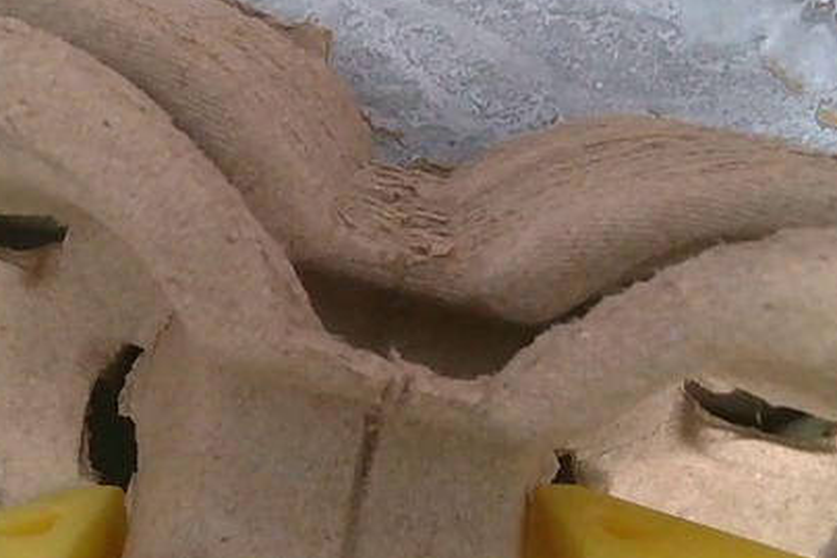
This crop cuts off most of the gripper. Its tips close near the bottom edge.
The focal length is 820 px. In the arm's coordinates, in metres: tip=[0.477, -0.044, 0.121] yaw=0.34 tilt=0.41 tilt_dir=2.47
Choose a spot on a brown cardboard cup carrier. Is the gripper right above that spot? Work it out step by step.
Brown cardboard cup carrier: pixel (326, 536)
Spot straight below the gripper: (326, 531)
Gap right in the image ≈ 0.007 m
Gap up in the image ≈ 0.013 m
Image right, in the arm's axes = (cos(yaw), sin(yaw)) = (cos(0.34), sin(0.34)) = (0.943, 0.333)
Image up, in the arm's axes = (-sin(yaw), cos(yaw)) = (-0.333, 0.943)
Move = gap right × image right + gap up × image up = 0.007 × (0.943, 0.333) + 0.013 × (-0.333, 0.943) = (0.002, 0.015) m
Target = tip + move = (0.477, -0.044) + (0.002, 0.015) = (0.479, -0.029) m
Distance to move = √(0.002² + 0.015²) = 0.015 m
Lined up (within 0.02 m)? 0.015 < 0.02, so yes
